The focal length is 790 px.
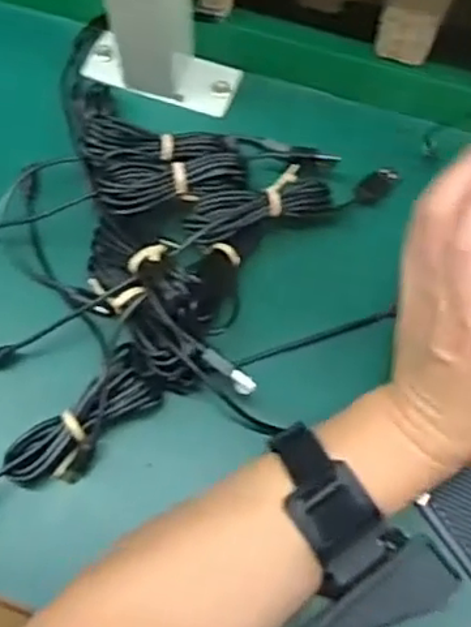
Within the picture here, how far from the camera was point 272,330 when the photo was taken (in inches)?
17.98

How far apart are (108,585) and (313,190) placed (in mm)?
241

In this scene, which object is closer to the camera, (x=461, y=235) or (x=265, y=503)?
(x=461, y=235)

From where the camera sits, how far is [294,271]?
468mm

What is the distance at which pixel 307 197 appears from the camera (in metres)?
0.461

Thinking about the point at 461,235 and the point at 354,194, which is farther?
the point at 354,194

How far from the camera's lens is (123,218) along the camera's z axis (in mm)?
451

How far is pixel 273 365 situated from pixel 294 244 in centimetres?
7.4

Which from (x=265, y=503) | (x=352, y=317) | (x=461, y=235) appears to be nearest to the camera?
(x=461, y=235)

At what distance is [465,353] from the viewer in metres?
0.346

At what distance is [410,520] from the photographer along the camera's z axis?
0.422m

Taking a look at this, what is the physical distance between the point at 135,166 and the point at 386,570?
24.9 centimetres

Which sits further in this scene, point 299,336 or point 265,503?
point 299,336

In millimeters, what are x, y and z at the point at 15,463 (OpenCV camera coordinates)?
(-114, 77, 416)

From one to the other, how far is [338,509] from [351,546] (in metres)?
0.023

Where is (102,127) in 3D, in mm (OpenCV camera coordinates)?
(-78, -110, 455)

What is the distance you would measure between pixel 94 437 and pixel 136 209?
12.8 cm

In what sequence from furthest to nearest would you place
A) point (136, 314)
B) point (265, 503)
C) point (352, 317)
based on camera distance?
point (352, 317) > point (136, 314) > point (265, 503)

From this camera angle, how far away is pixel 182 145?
0.477 m

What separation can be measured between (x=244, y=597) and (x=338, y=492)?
62 mm

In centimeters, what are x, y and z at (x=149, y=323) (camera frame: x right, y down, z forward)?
(-4.6, 0.5, 41.9)

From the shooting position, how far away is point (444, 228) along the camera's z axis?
0.337 m

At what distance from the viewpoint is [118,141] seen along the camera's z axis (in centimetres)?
45.9
